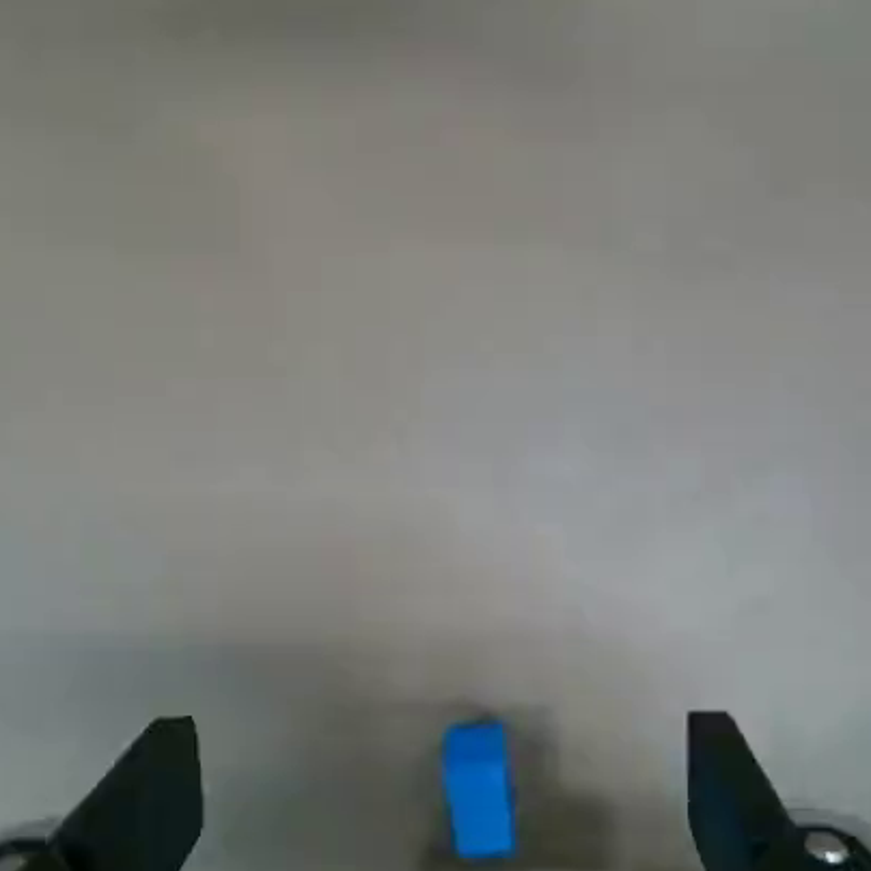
To line the gripper up with the small blue cube, it needs to move 0.002 meters to the right.
Moving straight along its axis, the tool tip reaches the level of the small blue cube after 0.099 meters.
From the wrist cam's viewpoint, getting the tool on the small blue cube means going down.
